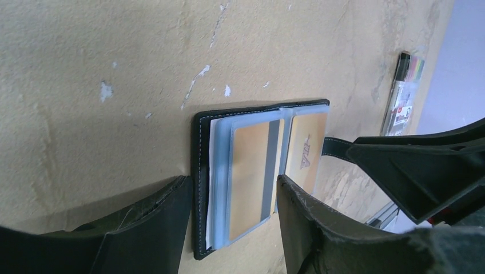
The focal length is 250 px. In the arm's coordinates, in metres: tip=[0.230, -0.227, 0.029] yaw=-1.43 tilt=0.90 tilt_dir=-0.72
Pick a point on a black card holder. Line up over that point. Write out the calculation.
Black card holder: at (202, 118)
Spot straight below the gripper: (220, 174)
Gap right in the picture ≈ -0.009 m
Gap up in the picture ≈ 0.037 m
Picture right, in the arm's axes = (cos(yaw), sin(yaw)) = (cos(-1.43), sin(-1.43)) = (0.140, -0.990)
Picture up, in the arm's axes = (-sin(yaw), cos(yaw)) = (0.990, 0.140)
Move = gap right * picture right + gap up * picture up = -0.009 * (0.140, -0.990) + 0.037 * (0.990, 0.140) = (0.035, 0.014) m
New position = tip + move = (0.230, -0.227) + (0.035, 0.014) = (0.265, -0.213) m
Distance to move = sqrt(0.035^2 + 0.014^2) = 0.038 m
Already lined up (within 0.02 m)? 0.038 >= 0.02, so no
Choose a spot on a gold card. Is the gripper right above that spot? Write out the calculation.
Gold card: at (307, 133)
Spot straight below the gripper: (220, 174)
Gap right in the picture ≈ 0.096 m
Gap up in the picture ≈ 0.009 m
Picture right, in the arm's axes = (cos(yaw), sin(yaw)) = (cos(-1.43), sin(-1.43)) = (0.140, -0.990)
Picture up, in the arm's axes = (-sin(yaw), cos(yaw)) = (0.990, 0.140)
Move = gap right * picture right + gap up * picture up = 0.096 * (0.140, -0.990) + 0.009 * (0.990, 0.140) = (0.022, -0.094) m
New position = tip + move = (0.230, -0.227) + (0.022, -0.094) = (0.252, -0.321) m
Distance to move = sqrt(0.022^2 + (-0.094)^2) = 0.097 m
Lined up (within 0.02 m)? 0.097 >= 0.02, so no
